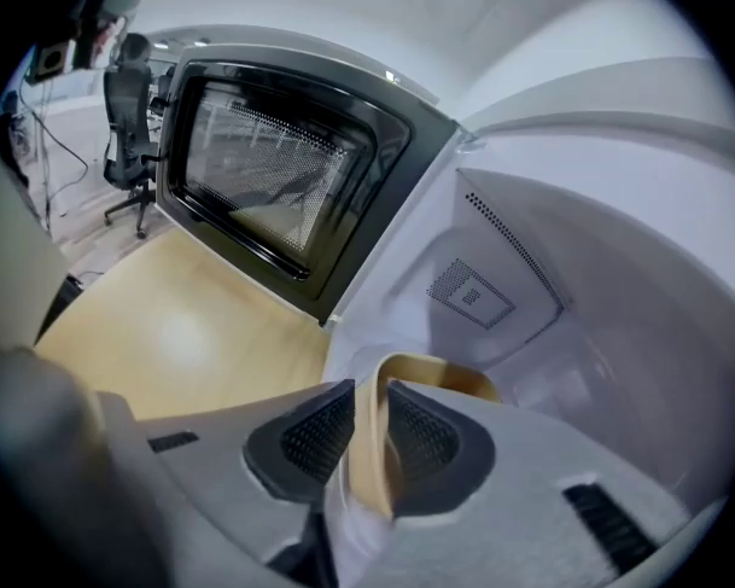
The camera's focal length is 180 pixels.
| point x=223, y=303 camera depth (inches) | 7.3 |
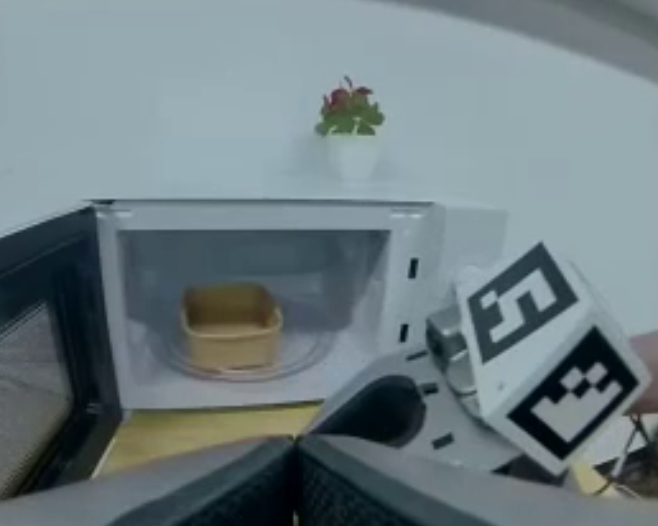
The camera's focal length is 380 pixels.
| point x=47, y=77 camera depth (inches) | 21.0 |
